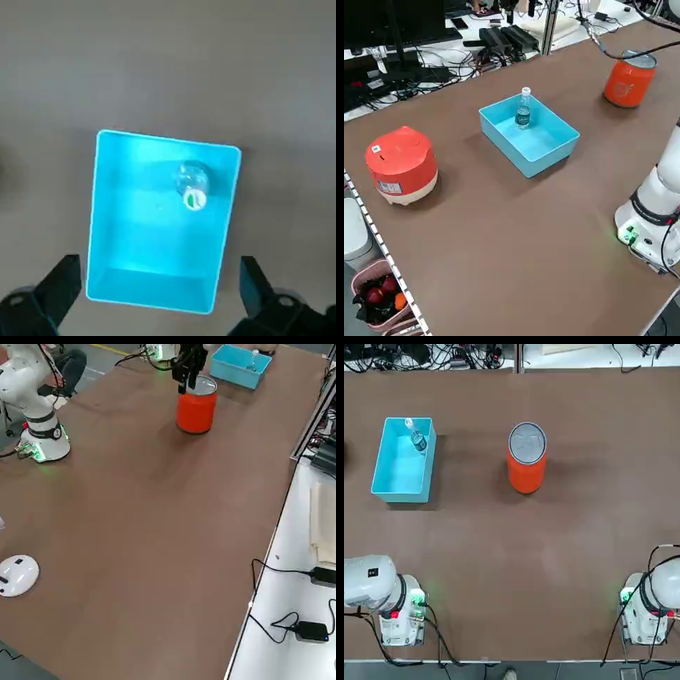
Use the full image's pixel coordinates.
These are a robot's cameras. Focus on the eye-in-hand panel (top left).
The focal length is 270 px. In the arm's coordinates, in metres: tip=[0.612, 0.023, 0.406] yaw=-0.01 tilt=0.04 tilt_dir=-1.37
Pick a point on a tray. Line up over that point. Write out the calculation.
Tray: at (108, 231)
Where the gripper would land: (173, 164)
Offset right in the image ≈ -0.140 m
Offset up in the image ≈ -0.141 m
Image right, in the arm's axes = (cos(yaw), sin(yaw)) = (cos(-0.01), sin(-0.01)) = (1.000, -0.010)
Image up, in the arm's axes = (-sin(yaw), cos(yaw)) = (0.010, 1.000)
Move = offset right × image right + offset up × image up = -0.140 × (1.000, -0.010) + (-0.141) × (0.010, 1.000) = (-0.141, -0.140) m
Goal = tip + move = (0.612, 0.023) + (-0.141, -0.140) = (0.471, -0.117) m
Length of the move = √((-0.141)² + (-0.140)²) = 0.199 m
Lined up before the move (within 0.02 m)? 0.199 ≥ 0.02, so no
